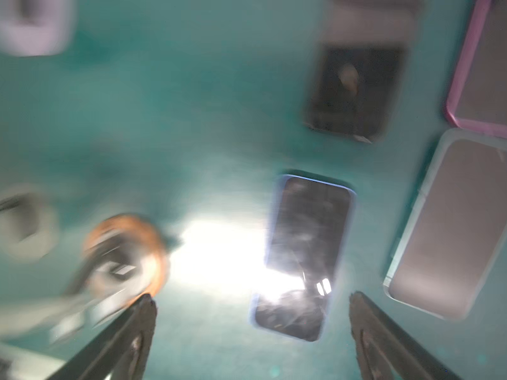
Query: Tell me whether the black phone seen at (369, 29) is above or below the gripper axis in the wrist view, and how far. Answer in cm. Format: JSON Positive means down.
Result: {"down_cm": -12.0}
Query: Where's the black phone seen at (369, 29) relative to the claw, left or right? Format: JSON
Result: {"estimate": "right"}
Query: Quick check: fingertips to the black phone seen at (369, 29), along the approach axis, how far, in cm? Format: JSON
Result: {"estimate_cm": 16.0}
